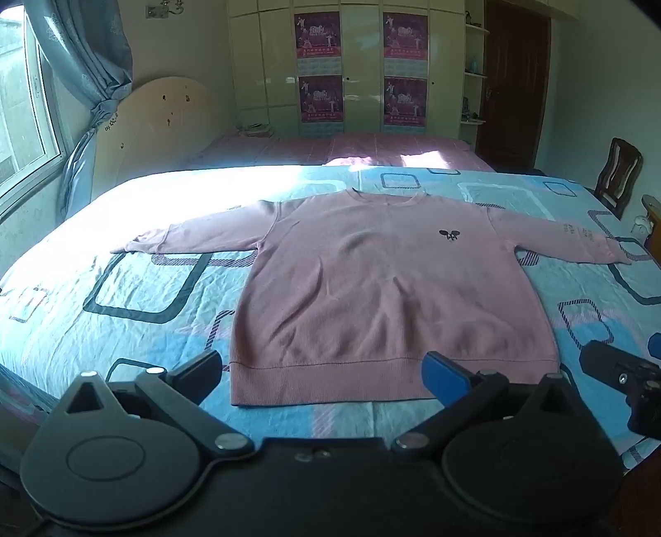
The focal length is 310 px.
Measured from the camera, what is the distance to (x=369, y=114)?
2.466 m

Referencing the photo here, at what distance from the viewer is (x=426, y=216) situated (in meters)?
0.651

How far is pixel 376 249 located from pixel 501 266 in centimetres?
24.0

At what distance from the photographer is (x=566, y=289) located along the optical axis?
0.443 m

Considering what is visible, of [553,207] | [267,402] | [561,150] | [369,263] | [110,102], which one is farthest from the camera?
[561,150]

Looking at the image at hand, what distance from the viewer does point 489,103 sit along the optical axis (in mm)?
2566

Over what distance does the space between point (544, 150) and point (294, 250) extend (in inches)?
147.40

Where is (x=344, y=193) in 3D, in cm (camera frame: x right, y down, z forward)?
(5.1, -21.1, 73.5)

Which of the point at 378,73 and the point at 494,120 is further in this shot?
the point at 494,120

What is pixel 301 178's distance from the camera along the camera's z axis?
843 millimetres

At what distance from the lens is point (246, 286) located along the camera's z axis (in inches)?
19.39

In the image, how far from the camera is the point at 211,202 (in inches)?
29.95

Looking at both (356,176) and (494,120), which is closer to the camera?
(356,176)

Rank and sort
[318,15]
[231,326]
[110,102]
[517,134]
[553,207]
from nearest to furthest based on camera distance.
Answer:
1. [231,326]
2. [553,207]
3. [110,102]
4. [318,15]
5. [517,134]

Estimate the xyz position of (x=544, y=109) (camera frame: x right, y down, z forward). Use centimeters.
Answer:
(254.1, -196.4, 244.8)

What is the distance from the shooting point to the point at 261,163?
1.808 metres

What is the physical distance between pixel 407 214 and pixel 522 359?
41.1 cm

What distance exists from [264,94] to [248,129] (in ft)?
1.204

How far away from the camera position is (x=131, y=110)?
1156mm

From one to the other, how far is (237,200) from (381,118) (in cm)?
225.7

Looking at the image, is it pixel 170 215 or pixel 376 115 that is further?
pixel 376 115

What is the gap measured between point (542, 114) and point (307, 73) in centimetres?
267.3

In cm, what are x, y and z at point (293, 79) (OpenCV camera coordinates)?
(-27.6, -179.5, 231.9)
